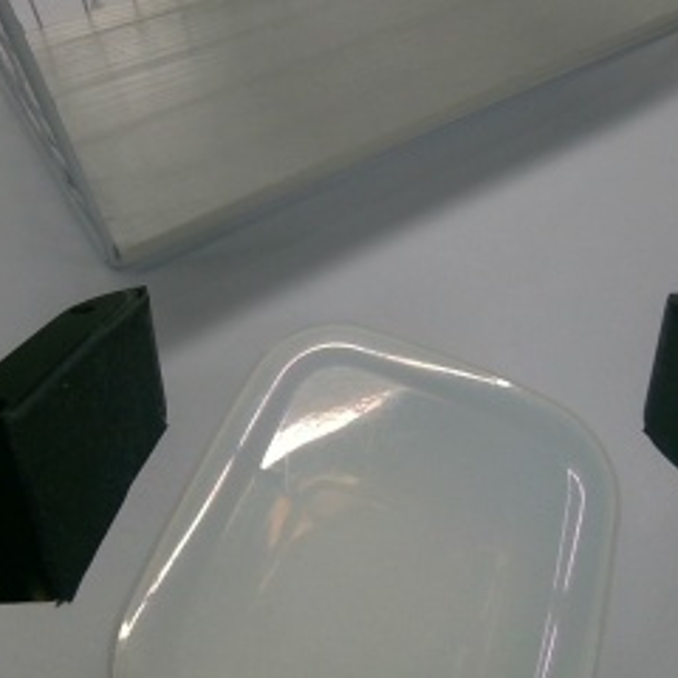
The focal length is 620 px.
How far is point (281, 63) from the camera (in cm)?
32.1
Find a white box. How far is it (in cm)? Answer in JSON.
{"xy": [388, 521], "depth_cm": 22.5}
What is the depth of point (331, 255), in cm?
28.1
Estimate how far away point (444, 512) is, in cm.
22.9
